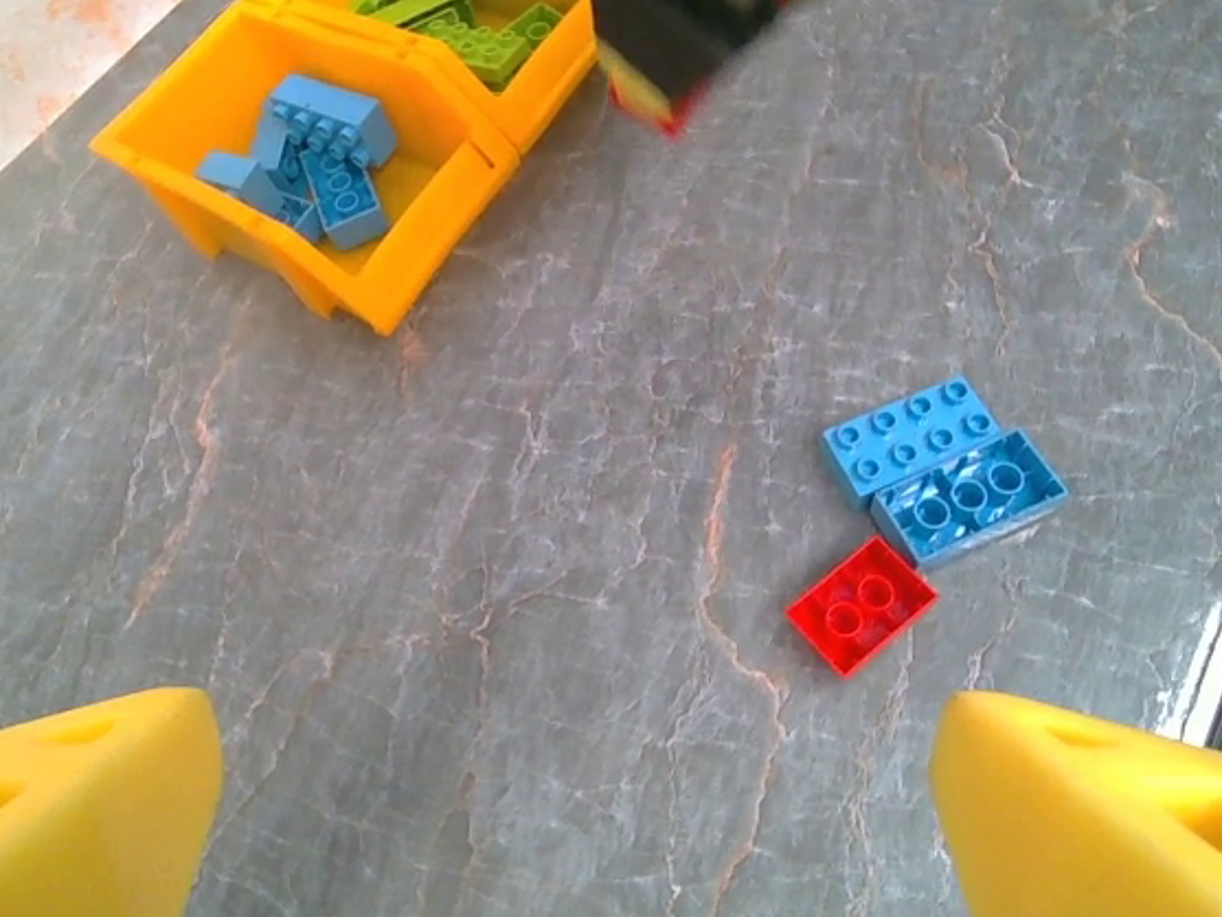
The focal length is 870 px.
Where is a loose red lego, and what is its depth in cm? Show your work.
Location: (861, 604)
Edges: (814, 645), (909, 564)
Span in pixels = sqrt((909 - 814)^2 + (645 - 564)^2) = 125 px
True span ≈ 4.7 cm
Distance = focal length * true span / span in pixels = 870 * 4.7 / 125 = 32.7 cm
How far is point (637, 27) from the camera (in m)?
0.271
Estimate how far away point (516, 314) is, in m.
0.436
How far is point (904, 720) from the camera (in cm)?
31.9
